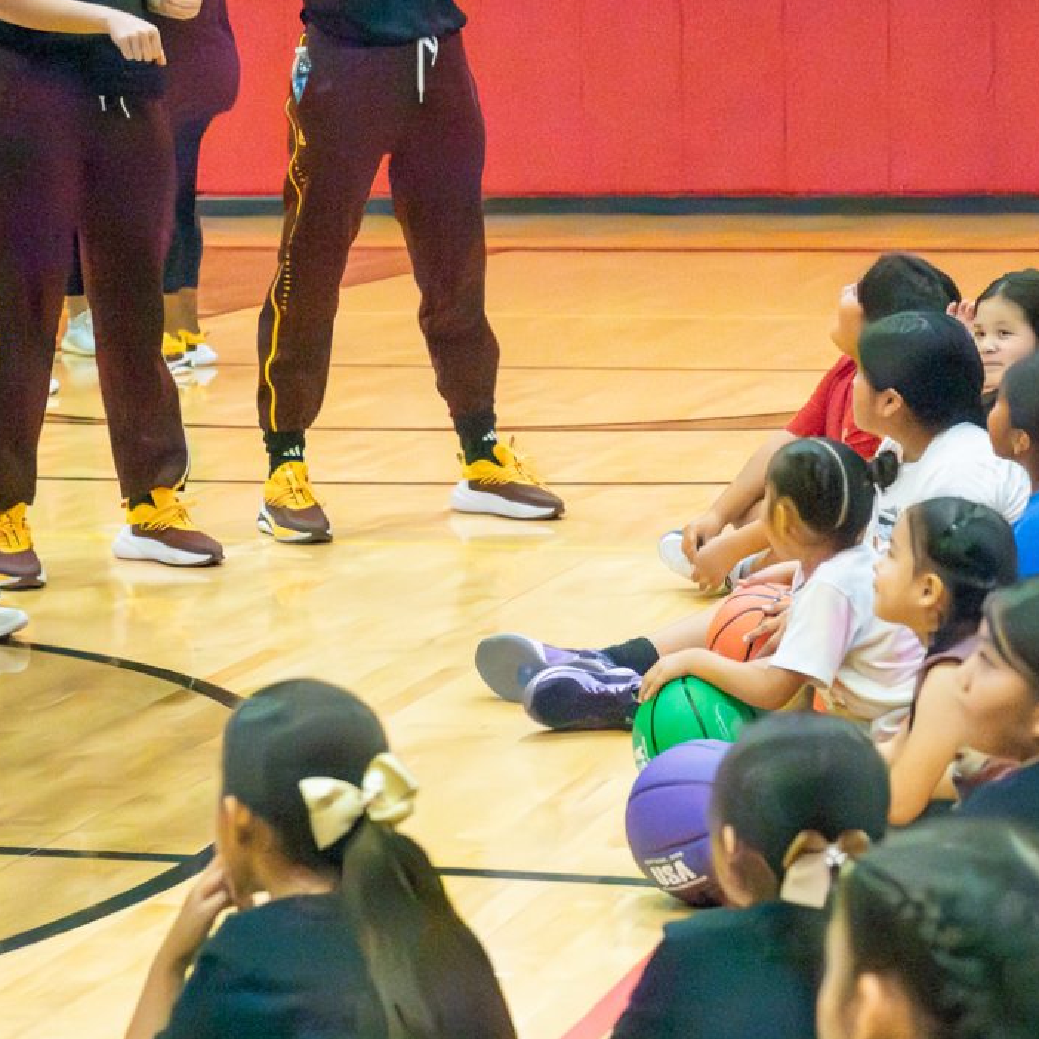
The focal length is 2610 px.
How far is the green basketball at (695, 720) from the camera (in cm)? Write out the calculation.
Edge pixels: (632, 742), (758, 712)
Physical size ~ 19.2 cm
Apparent size = sqrt((758 - 632)**2 + (742 - 712)**2) = 130 px
Depth = focal length * physical size / apparent size = 2610 * 19.2 / 130 = 385.5 cm
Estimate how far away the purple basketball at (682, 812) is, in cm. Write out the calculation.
Edge pixels: (702, 739), (693, 906)
Physical size ~ 22.8 cm
Apparent size = sqrt((702 - 693)**2 + (906 - 739)**2) = 167 px
Depth = focal length * physical size / apparent size = 2610 * 22.8 / 167 = 356.3 cm
